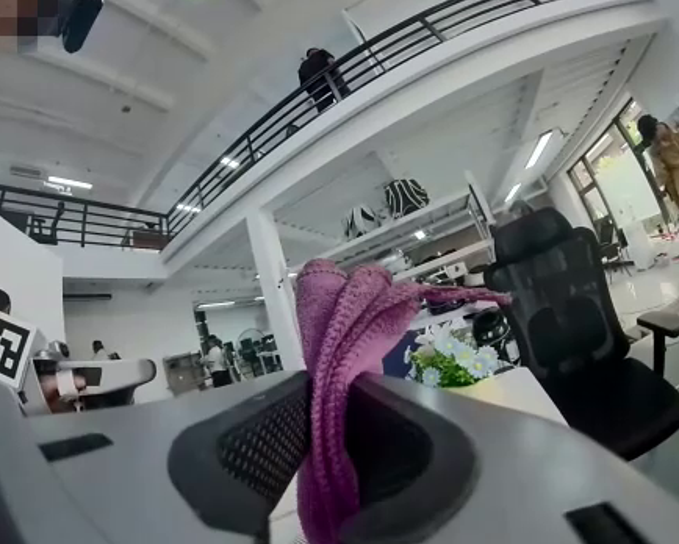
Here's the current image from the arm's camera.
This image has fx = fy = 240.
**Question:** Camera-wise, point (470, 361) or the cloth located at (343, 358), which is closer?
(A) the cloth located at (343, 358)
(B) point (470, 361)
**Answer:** A

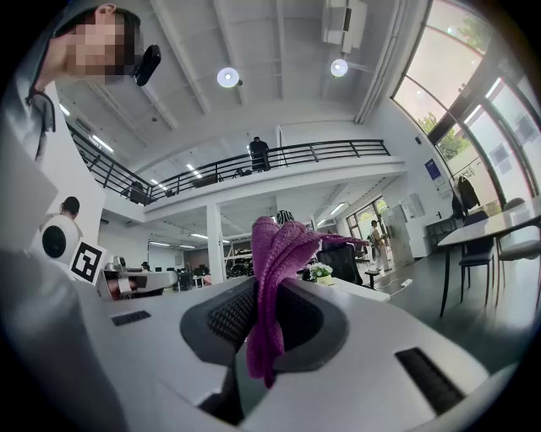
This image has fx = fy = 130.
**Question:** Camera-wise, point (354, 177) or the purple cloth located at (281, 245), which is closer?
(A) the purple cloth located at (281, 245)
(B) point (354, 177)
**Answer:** A

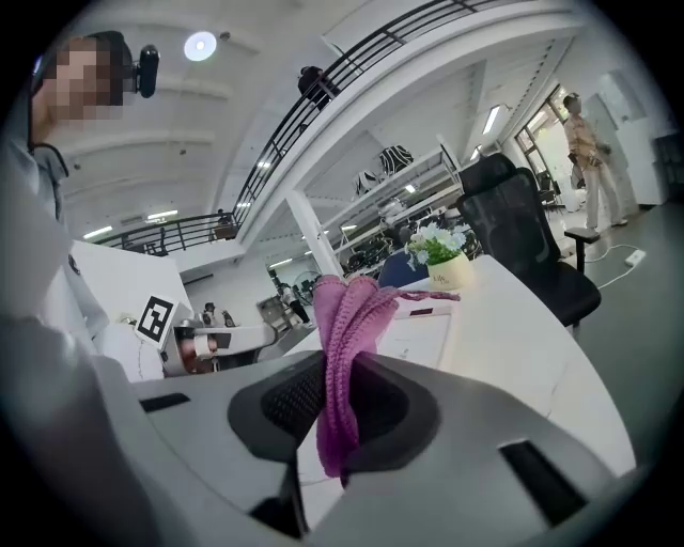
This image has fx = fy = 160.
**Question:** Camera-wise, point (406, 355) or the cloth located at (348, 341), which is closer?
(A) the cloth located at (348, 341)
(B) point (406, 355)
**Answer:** A

